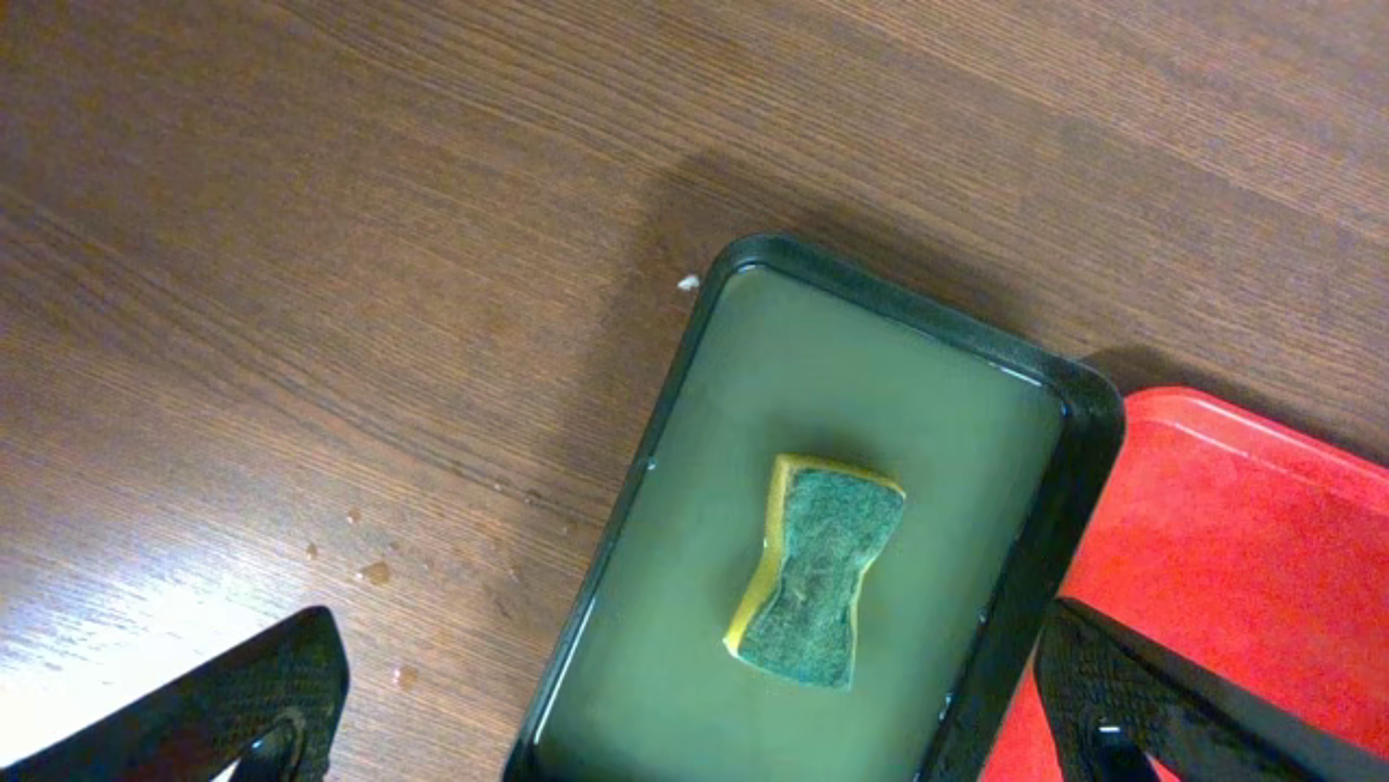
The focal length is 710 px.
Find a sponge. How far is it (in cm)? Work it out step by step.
Position in the image: (821, 570)
Endpoints: (784, 678), (845, 464)
Size in the image = √((845 - 784)² + (678 - 464)²) = 223 px
Physical size ≈ 9.5 cm
Distance = focal length × physical size / size in the image = 710 × 9.5 / 223 = 30.2 cm
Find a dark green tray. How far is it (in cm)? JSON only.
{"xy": [956, 457], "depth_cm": 32.7}
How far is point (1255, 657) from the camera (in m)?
0.335
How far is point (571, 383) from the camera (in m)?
0.328
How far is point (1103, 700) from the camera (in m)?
0.081
